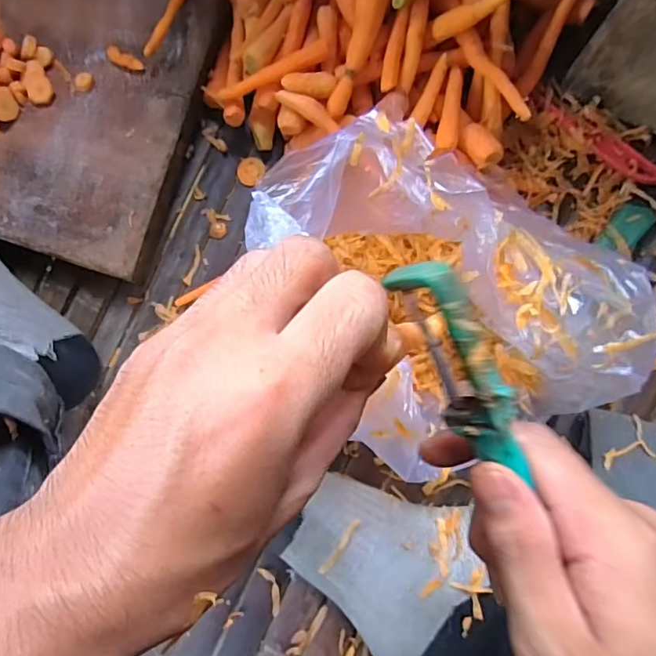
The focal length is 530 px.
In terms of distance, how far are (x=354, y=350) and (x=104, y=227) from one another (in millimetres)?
307

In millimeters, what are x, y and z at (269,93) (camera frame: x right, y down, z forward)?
(-45, -167, 377)

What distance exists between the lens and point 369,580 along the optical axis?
1.127ft

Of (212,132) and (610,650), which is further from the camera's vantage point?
(212,132)

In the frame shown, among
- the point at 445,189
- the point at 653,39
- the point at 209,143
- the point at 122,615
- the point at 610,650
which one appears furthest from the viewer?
the point at 209,143

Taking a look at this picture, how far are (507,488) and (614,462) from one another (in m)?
0.208

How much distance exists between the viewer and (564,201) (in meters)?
0.412

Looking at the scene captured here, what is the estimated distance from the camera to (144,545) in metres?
0.124

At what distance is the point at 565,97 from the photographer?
0.406 metres

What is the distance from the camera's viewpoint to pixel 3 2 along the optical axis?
389mm

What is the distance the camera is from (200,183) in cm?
41.7

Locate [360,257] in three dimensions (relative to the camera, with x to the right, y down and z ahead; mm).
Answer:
(19, -48, 366)

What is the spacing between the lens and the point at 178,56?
0.390 m

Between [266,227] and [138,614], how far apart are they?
0.172 meters

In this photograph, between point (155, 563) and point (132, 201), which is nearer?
point (155, 563)

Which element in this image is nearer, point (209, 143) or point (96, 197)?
point (96, 197)

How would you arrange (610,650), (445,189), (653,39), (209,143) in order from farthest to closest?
(209,143) → (653,39) → (445,189) → (610,650)

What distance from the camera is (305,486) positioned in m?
0.162

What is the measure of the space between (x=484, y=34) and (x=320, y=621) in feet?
1.448

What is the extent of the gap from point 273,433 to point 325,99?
0.306 metres

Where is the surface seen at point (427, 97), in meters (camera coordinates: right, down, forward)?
(0.065, -0.158, 0.377)

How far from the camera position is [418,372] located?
35.5 centimetres
